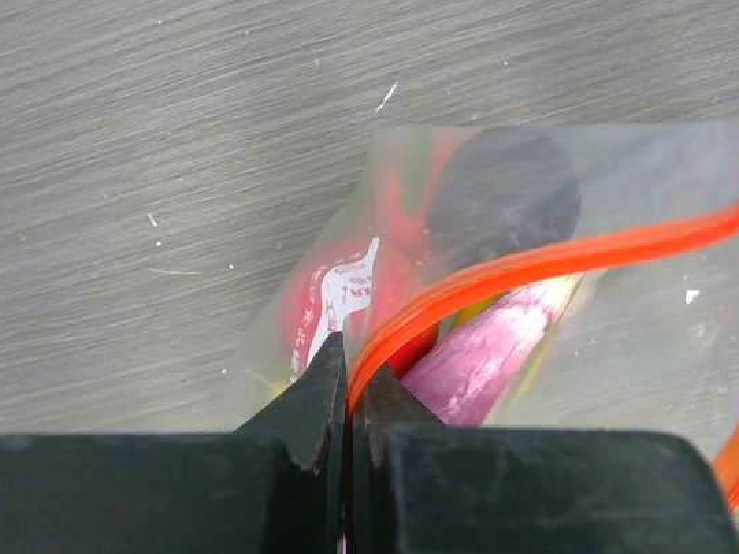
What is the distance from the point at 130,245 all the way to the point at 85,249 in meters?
0.03

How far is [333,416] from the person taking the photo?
0.09 metres

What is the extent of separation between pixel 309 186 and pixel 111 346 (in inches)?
7.14

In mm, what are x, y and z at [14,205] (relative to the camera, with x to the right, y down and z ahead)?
(-261, -52, 384)

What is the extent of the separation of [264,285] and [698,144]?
0.994 ft

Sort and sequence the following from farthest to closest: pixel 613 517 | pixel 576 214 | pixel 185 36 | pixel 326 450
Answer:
pixel 185 36 > pixel 576 214 > pixel 326 450 > pixel 613 517

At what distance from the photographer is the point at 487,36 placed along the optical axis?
367 mm

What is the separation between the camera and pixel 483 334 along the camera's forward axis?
21.8 centimetres

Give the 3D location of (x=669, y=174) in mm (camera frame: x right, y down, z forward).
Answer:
(196, -67, 353)

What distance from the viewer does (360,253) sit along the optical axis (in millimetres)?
360

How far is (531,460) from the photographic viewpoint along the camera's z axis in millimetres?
34

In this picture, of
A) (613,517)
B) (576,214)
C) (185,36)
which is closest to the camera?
(613,517)

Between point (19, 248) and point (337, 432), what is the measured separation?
1.280 feet

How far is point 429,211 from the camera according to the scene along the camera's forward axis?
14.16 inches

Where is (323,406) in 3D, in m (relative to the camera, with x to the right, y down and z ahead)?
(-0.008, 0.023, 0.093)

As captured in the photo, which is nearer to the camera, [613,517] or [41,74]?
[613,517]

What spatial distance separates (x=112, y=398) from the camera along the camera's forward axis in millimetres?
373

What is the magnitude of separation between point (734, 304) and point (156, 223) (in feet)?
1.29

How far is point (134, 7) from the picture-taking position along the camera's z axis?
385 mm

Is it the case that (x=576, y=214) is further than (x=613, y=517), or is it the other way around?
(x=576, y=214)

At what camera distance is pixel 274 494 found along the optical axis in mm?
41

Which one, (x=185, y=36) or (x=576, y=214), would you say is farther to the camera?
(x=185, y=36)

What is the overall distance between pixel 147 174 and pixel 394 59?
0.630 ft
